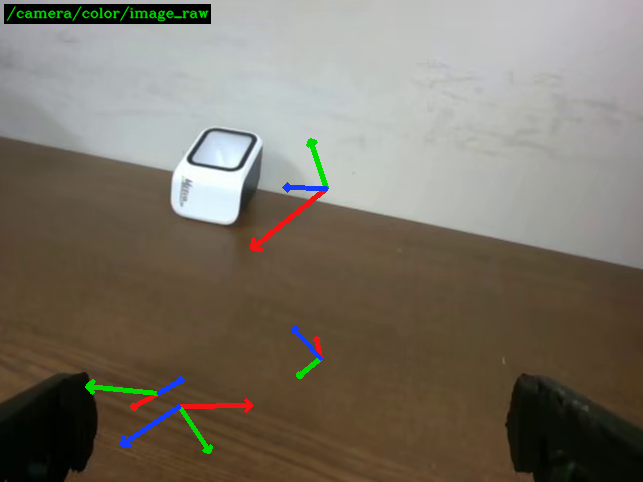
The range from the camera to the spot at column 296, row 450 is 280 mm.
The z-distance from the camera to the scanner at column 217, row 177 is 518 mm.
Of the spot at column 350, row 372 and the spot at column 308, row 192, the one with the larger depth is the spot at column 308, row 192.
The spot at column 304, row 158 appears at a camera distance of 625 mm.
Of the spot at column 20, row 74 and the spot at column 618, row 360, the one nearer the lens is the spot at column 618, row 360.
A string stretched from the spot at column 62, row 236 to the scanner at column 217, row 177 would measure 186 mm.
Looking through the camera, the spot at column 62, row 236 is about 465 mm away.
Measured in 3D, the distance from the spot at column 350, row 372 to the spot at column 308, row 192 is 349 mm.
